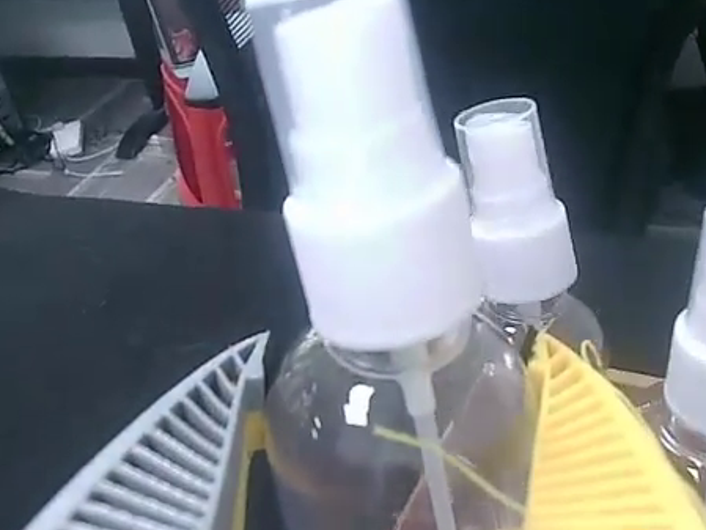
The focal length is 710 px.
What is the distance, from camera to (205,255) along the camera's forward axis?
0.35m

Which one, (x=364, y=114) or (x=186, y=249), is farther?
(x=186, y=249)

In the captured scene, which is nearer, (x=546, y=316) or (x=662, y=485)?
(x=662, y=485)

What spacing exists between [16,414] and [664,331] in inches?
10.33

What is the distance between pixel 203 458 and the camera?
0.324ft

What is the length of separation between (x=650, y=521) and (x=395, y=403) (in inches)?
1.43

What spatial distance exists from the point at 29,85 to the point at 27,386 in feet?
6.45

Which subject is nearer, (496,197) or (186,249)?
(496,197)

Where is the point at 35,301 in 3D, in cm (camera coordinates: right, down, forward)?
(-14.9, 1.7, 34.2)

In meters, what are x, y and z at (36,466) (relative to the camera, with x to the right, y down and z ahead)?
(-0.116, 0.074, 0.270)

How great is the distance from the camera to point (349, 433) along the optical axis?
106 millimetres

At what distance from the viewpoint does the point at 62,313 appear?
0.33 metres

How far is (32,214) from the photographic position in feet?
1.30

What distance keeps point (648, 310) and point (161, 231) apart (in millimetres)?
238

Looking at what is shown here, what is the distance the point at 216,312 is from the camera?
0.32 m

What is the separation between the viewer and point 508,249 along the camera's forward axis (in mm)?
150

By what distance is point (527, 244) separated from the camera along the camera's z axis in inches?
5.88
